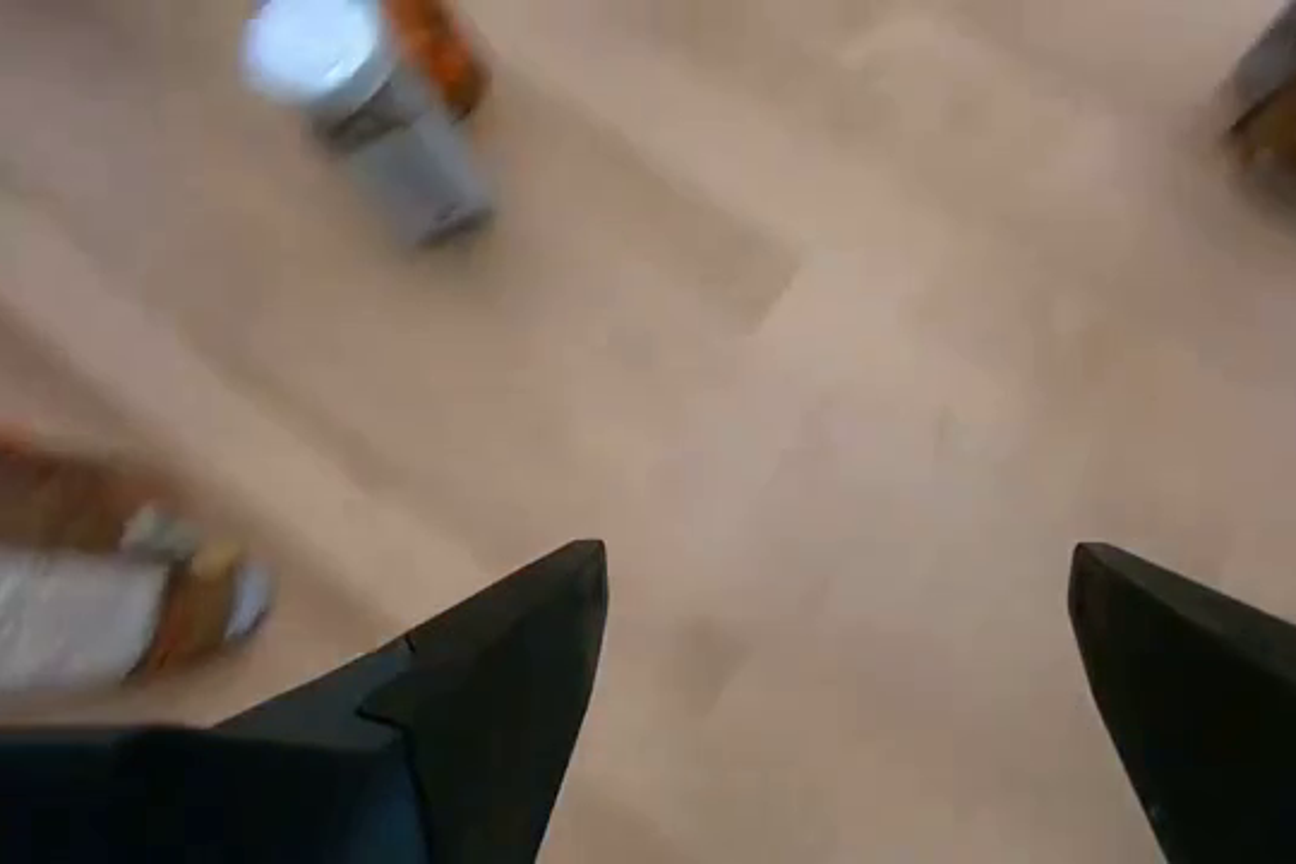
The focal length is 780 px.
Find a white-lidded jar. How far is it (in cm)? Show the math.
Pixel: (320, 56)
Opposite edges: (334, 152), (414, 72)
Apparent size = √((414 - 334)² + (152 - 72)²) = 113 px
True size ≈ 4.2 cm
Depth = focal length · true size / apparent size = 780 · 4.2 / 113 = 29.0 cm
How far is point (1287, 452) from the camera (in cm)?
33.6
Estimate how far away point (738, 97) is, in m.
0.391
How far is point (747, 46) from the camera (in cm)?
39.9
